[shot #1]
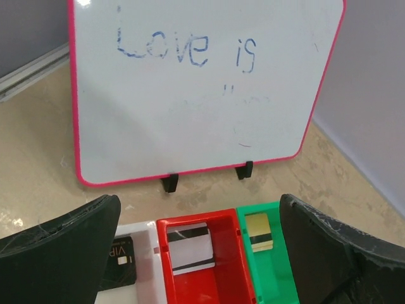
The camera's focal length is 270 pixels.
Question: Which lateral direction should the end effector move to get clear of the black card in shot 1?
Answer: right

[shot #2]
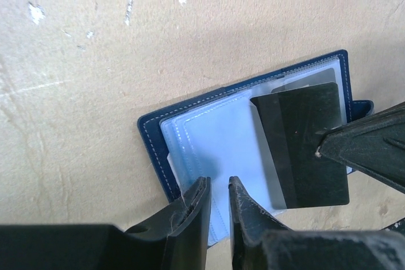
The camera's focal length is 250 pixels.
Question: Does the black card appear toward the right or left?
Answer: right

